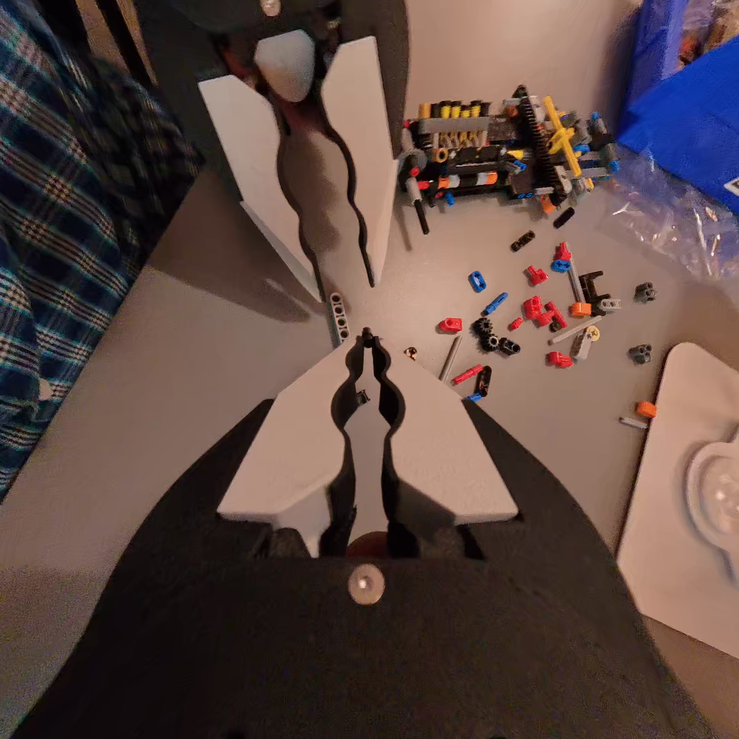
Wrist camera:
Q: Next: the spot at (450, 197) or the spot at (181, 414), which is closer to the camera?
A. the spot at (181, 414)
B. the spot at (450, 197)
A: A. the spot at (181, 414)
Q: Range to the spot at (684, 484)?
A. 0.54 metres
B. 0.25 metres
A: B. 0.25 metres
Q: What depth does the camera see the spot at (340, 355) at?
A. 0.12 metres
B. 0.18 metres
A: A. 0.12 metres
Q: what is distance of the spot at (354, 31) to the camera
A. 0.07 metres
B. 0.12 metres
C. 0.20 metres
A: B. 0.12 metres
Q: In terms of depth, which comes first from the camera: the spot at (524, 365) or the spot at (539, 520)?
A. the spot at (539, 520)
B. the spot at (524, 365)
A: A. the spot at (539, 520)
